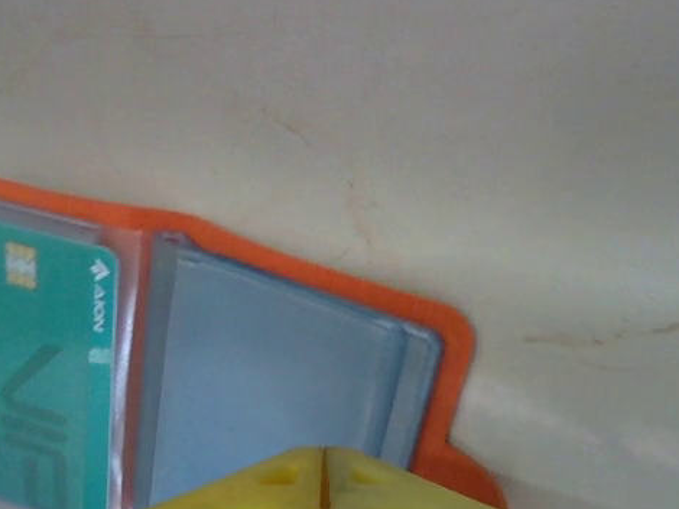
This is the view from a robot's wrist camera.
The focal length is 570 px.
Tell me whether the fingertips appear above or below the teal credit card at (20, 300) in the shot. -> below
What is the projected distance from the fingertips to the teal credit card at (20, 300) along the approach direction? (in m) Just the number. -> 0.054
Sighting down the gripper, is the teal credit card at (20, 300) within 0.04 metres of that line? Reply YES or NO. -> NO
